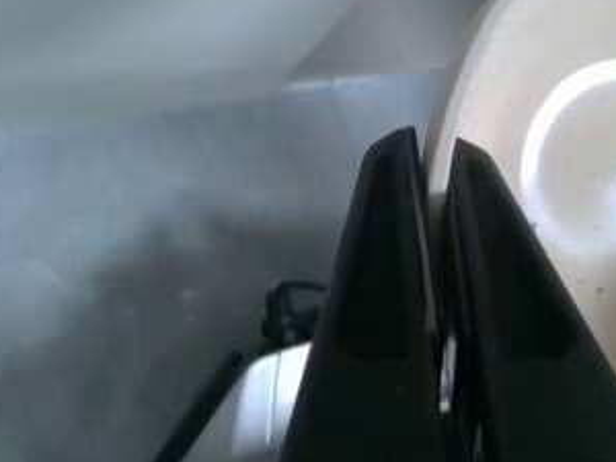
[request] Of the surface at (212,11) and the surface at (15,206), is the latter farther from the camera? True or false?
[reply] true
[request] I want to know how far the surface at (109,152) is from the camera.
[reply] ~0.780 metres
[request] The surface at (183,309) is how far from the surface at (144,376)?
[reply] ~0.085 metres
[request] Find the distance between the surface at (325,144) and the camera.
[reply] ~0.853 metres
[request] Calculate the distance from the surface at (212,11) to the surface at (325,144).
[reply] ~0.425 metres
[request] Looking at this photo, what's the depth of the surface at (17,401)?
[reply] ~0.744 metres
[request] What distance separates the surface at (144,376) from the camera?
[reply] ~0.780 metres
